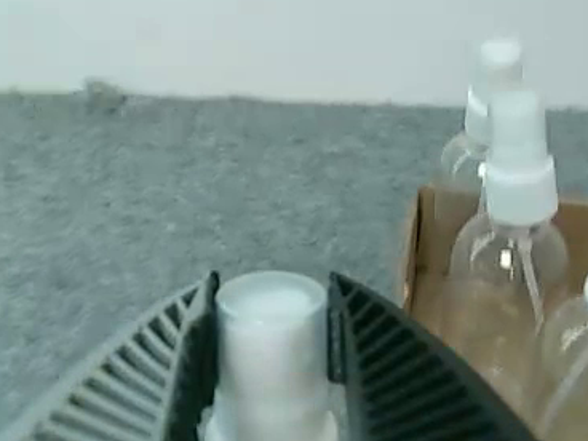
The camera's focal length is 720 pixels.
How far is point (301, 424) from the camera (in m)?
0.126
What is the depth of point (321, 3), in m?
0.500
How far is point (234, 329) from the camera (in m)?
0.120
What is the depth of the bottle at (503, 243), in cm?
28.0
